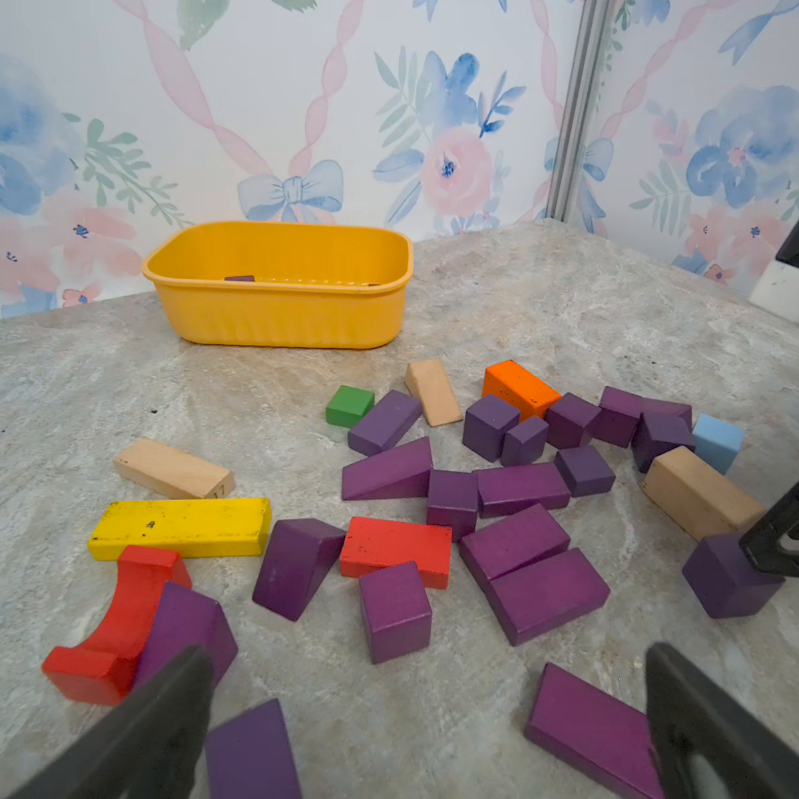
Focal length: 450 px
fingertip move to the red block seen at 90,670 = Left 13.8 centimetres, down 8.4 centimetres, forward 5.4 centimetres.
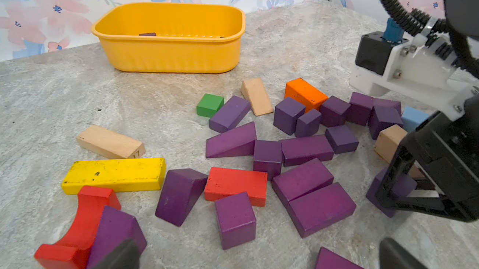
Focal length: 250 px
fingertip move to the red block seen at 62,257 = Left 14.1 centimetres, down 8.2 centimetres, forward 5.0 centimetres.
